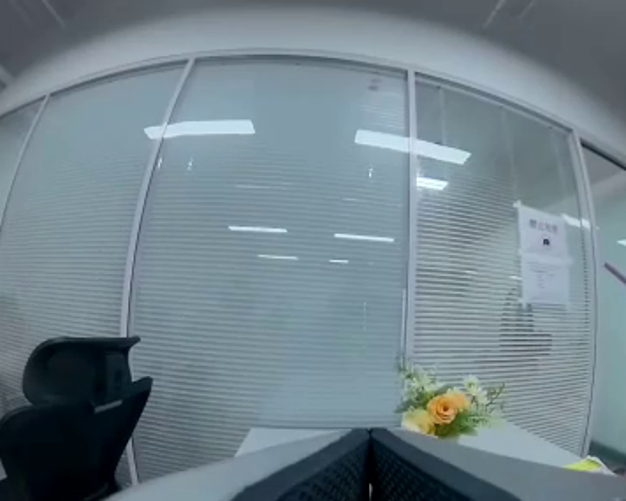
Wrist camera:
The z-distance from the camera to the spot at pixel <454, 76> is 1218mm.
In this image, the depth of the spot at pixel <217, 181> is roughly 1089mm.
As the crow flies, the spot at pixel <454, 76> to the spot at pixel <217, 181> is 1307mm.
The actual distance between the spot at pixel <222, 403> and the spot at pixel <421, 180> is close to 1186mm.
